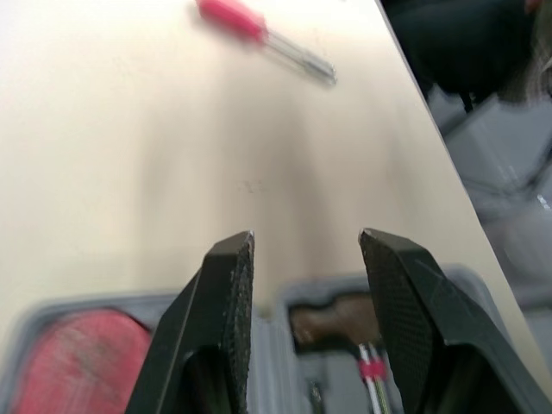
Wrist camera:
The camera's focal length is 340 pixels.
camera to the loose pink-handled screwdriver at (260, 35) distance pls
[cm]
It's 31.4 cm away.
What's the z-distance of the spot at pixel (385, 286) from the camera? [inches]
About 3.2 in.
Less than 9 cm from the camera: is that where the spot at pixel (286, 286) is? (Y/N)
N
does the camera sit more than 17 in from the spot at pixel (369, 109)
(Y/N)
N
